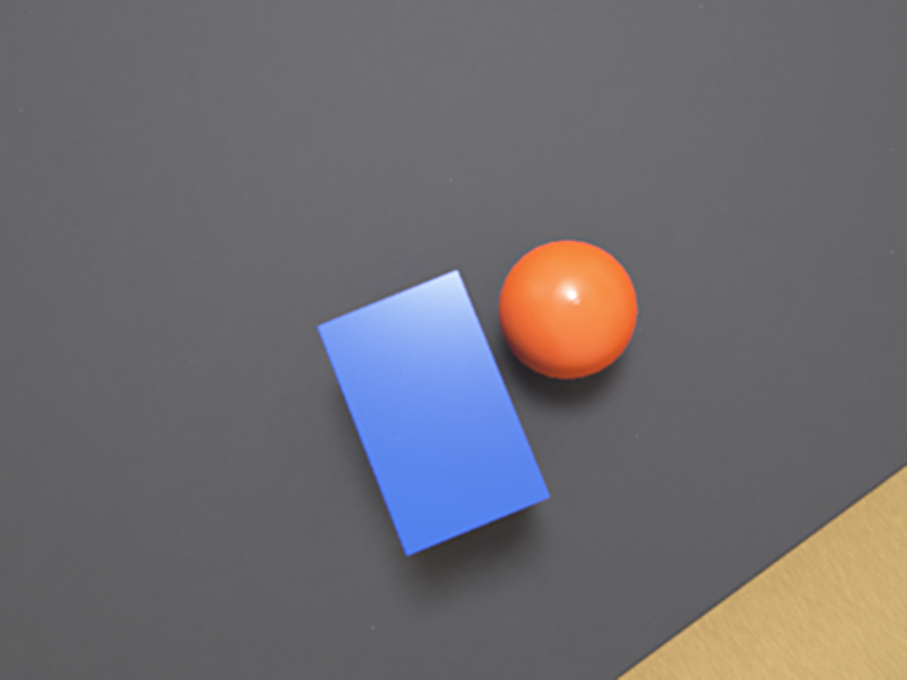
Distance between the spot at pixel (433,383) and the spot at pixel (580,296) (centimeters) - 7.9 centimetres
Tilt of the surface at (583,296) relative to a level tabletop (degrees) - 7°
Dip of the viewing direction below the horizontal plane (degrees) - 85°
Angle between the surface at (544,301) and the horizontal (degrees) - 25°
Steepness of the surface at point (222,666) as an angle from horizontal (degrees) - 0°
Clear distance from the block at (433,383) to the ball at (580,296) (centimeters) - 1.2 centimetres
